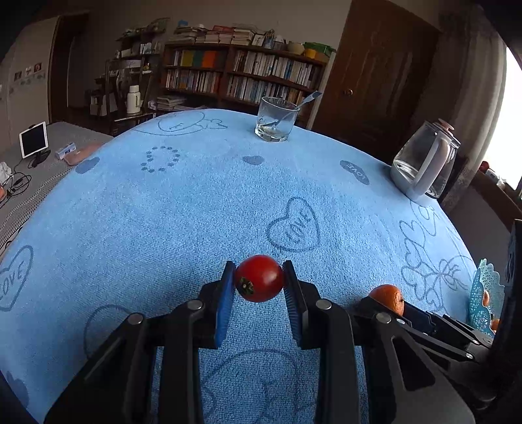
A list of the two items meant to run from right to left was accidentally written left to right. Which item heads that mistaken list, the red tomato at <258, 277> or the orange at <388, 295>?
The red tomato.
Would pushing the red tomato at <258, 277> to the left, as seen from the camera, move it toward the orange at <388, 295>?
No.
